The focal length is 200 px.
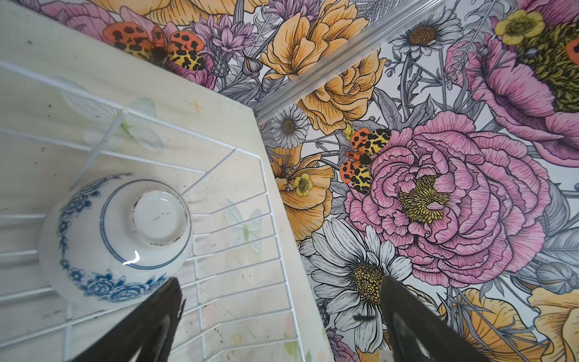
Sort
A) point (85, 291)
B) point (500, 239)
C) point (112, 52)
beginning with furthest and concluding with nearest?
point (500, 239)
point (112, 52)
point (85, 291)

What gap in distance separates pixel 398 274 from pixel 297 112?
0.468 m

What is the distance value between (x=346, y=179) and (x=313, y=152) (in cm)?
11.5

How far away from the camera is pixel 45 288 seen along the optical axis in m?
0.156

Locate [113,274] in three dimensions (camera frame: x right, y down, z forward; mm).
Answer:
(-119, 66, 143)

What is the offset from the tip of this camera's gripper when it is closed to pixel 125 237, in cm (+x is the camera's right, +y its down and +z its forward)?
(-11.4, -0.7, 5.5)

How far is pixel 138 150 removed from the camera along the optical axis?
0.869 feet

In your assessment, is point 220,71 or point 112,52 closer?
point 112,52

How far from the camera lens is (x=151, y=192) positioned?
17.3 centimetres

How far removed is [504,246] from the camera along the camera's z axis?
0.395 m

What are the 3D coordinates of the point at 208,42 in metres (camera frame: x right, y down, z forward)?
(-0.131, -0.218, 0.361)

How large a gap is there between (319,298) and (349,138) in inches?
16.57

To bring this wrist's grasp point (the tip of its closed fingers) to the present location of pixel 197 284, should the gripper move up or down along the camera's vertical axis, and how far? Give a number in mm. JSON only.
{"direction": "down", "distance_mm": 84}

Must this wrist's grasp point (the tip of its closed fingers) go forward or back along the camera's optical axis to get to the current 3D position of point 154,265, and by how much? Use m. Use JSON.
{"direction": "forward", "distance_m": 0.069}

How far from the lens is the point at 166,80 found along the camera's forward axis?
346mm

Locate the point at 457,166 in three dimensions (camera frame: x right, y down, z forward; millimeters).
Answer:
(367, -16, 425)

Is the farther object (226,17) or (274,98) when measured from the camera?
(274,98)

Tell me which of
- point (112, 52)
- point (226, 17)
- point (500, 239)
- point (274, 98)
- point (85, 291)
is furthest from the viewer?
point (274, 98)

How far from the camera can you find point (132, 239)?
15.1 cm

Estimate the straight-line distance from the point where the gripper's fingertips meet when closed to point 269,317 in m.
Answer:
0.315

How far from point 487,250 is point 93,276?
607 mm

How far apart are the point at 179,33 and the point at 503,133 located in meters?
0.612

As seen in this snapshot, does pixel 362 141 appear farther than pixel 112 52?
Yes

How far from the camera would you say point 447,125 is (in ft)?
1.411

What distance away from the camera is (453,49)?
1.386 feet

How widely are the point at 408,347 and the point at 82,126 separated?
1.062ft

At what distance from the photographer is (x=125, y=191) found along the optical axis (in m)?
0.163
